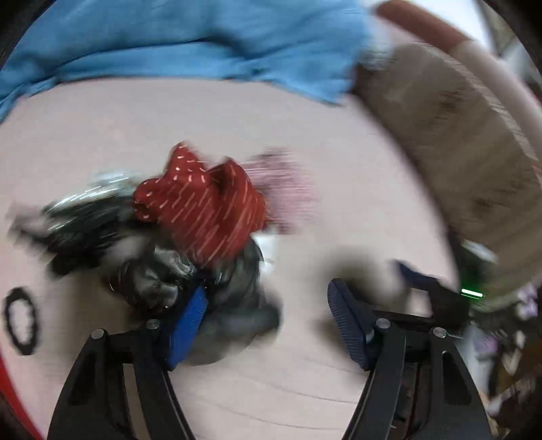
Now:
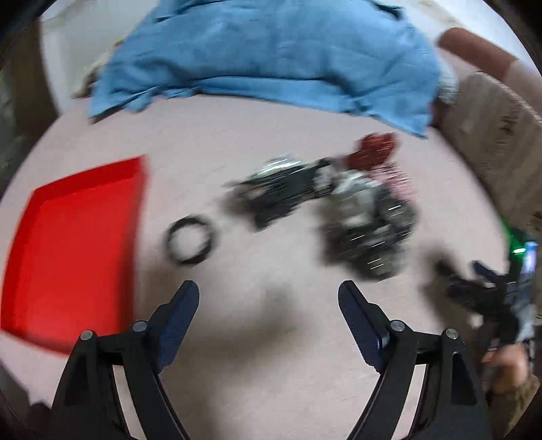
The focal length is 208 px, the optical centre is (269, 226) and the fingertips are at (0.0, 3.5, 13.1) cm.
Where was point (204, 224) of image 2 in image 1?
[26, 299]
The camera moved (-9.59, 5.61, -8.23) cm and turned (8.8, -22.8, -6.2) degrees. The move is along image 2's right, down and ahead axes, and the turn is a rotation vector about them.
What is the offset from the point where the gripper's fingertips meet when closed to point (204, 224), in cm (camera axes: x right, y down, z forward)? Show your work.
Same point in image 1: (26, 299)
Lens distortion: too large to triangulate
Estimated depth: about 21.6 cm
Right of the camera: about -7.0 cm
Down from the camera: about -0.3 cm
From the fingertips = (right, down, depth) - fingertips = (-7.0, -0.3, 21.6) - (0.0, 3.5, 13.1) = (-7.0, -3.8, 8.5) cm
Would the fingertips close on that exact spot? no
